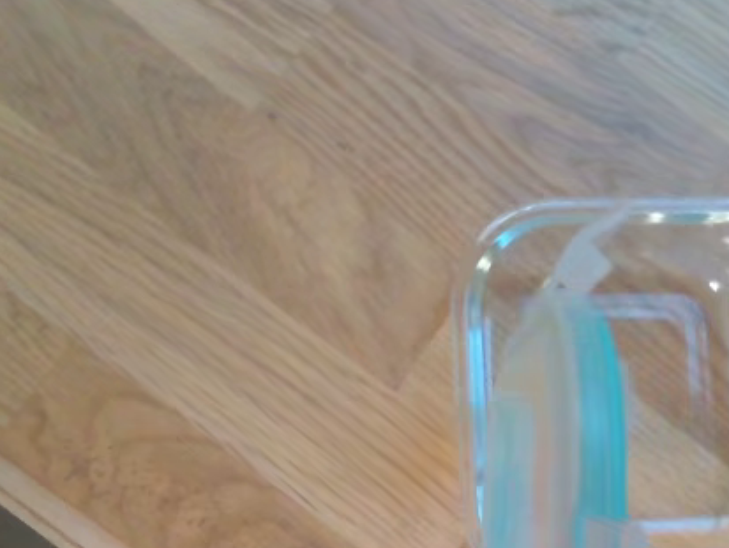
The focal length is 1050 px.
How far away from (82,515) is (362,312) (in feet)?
0.388

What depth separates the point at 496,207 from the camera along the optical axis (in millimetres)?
390

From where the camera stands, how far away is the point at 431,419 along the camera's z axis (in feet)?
1.238

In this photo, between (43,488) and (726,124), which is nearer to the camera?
(43,488)

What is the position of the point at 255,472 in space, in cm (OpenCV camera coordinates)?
(-3.8, 6.9, 36.7)

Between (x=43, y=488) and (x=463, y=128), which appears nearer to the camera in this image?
(x=43, y=488)

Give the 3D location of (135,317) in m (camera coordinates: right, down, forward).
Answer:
(-0.080, 0.015, 0.368)

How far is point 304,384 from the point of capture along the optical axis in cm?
37.3

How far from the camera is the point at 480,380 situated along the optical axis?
377mm

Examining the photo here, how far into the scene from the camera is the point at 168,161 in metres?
0.376

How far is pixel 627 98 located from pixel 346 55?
10.8 cm

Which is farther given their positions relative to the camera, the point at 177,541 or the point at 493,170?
the point at 493,170

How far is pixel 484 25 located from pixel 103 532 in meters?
0.228

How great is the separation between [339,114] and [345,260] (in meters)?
0.054

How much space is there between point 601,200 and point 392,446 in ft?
0.392

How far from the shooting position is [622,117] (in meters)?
0.400

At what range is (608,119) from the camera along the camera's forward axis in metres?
0.400

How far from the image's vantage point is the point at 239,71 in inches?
15.08

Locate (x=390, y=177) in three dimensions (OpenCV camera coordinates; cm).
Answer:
(1.0, -3.5, 38.6)

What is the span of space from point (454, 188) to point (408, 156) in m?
0.021

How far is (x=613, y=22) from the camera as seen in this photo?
405 millimetres
